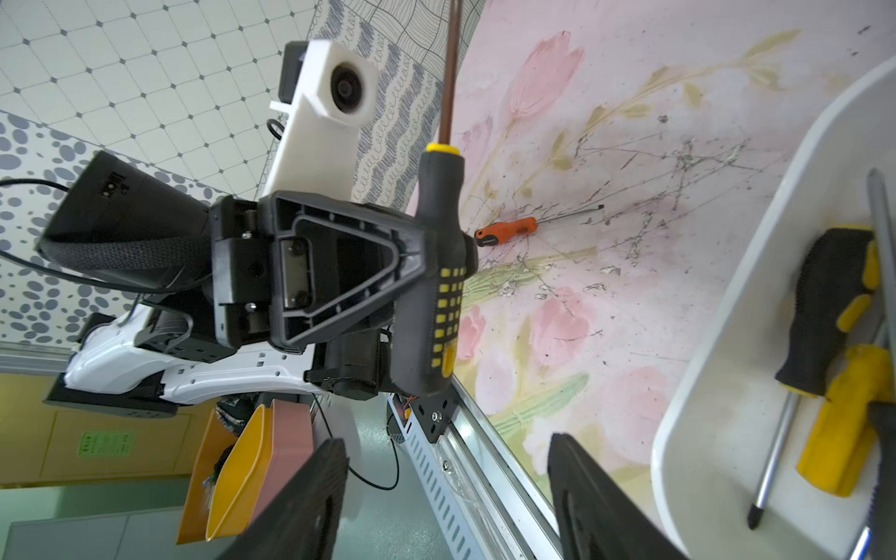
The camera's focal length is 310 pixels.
Q1. Would a camera move just long enough to touch the black-and-yellow handle at pixel (x=427, y=308) be too short to touch the orange screwdriver at pixel (x=496, y=234)?
A1. yes

Q2. If the orange screwdriver at pixel (x=496, y=234) gets picked up only if it is not closer to the camera than the black-and-yellow handle at pixel (x=427, y=308), does the orange screwdriver at pixel (x=496, y=234) get picked up?
A2. yes

